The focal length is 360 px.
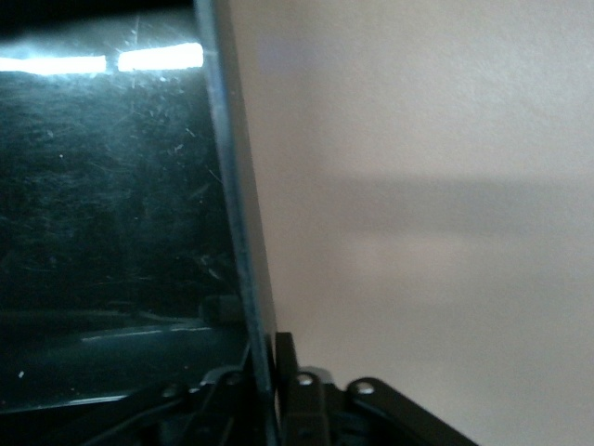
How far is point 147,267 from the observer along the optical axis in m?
0.195

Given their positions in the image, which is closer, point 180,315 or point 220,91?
point 220,91

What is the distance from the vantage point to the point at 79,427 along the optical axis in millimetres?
96

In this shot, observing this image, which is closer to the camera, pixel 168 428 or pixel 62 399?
pixel 168 428

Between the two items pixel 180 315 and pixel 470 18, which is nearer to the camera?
pixel 470 18

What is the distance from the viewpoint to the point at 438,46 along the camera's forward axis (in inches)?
6.75

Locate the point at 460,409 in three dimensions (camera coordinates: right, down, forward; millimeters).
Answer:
(101, 116, 224)

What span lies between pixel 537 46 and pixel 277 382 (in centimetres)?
19.4

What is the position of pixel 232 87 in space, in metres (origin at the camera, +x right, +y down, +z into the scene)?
(-0.020, -0.040, 0.105)

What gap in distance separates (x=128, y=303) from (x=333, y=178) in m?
0.132

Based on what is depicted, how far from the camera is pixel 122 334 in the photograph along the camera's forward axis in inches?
7.98

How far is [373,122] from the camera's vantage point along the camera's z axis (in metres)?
0.180

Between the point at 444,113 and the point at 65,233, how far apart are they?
207 millimetres

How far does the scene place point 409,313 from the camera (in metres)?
0.207

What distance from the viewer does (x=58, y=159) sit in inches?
7.11

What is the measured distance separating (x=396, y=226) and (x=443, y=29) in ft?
0.322

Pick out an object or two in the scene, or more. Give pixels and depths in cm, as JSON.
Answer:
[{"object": "box", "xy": [238, 232], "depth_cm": 11.2}]

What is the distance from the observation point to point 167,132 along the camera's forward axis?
178 millimetres
